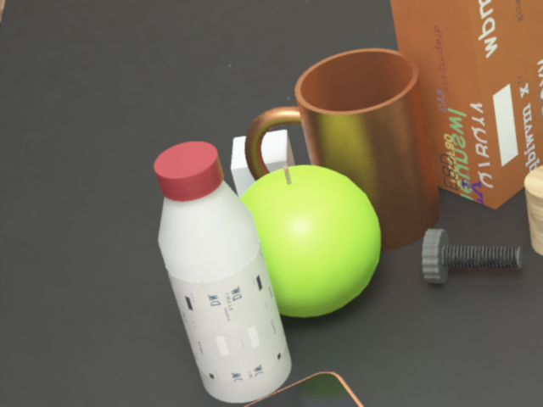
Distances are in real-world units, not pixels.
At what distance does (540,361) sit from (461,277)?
3.14 inches

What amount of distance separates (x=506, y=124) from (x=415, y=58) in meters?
0.062

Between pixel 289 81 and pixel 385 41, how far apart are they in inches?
3.01

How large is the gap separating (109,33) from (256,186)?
0.388 meters

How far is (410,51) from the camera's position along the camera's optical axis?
736 mm

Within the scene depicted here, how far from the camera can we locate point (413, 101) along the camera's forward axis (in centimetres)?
70.7

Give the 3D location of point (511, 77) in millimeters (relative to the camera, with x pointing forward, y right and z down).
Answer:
(725, 131, -69)

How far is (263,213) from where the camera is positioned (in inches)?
26.57

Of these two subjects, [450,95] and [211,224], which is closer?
[211,224]

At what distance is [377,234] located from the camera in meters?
0.691

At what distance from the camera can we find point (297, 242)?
0.664 metres

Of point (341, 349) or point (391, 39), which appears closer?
point (341, 349)

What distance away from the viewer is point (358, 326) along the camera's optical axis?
698mm

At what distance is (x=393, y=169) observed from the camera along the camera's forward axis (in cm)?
71.6

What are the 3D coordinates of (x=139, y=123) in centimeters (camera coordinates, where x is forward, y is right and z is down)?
(91.8, -9.1, -5.5)

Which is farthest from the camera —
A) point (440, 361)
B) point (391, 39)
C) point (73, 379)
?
point (391, 39)

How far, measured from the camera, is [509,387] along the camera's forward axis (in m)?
0.639
